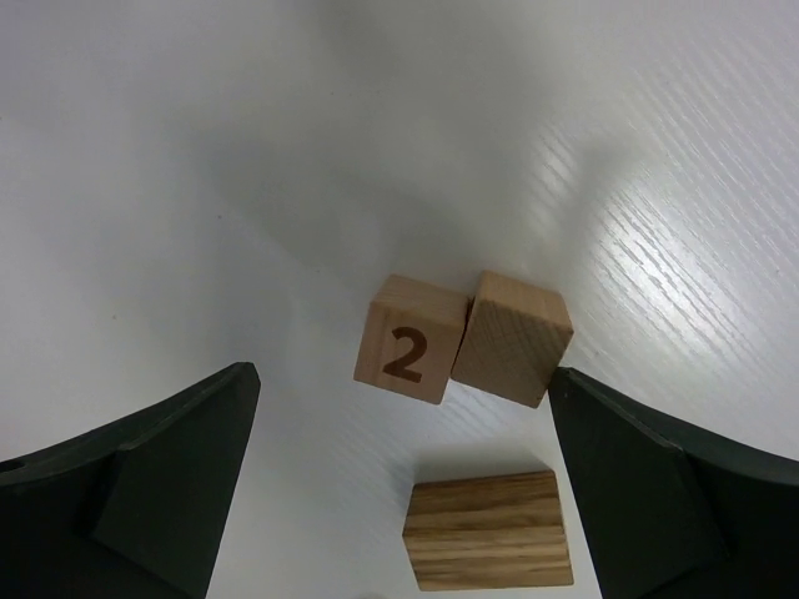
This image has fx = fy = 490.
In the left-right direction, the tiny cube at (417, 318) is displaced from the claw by 0.6 cm to the right.
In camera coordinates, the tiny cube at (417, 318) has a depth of 15.3 cm.
